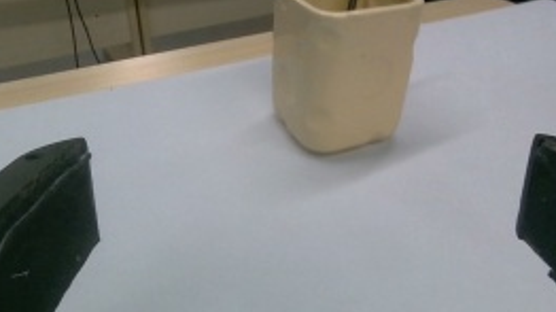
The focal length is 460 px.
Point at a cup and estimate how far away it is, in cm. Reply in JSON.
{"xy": [344, 49], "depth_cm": 28.2}
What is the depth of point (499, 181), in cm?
31.4
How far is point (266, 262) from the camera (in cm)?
25.5
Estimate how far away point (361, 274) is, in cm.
24.9
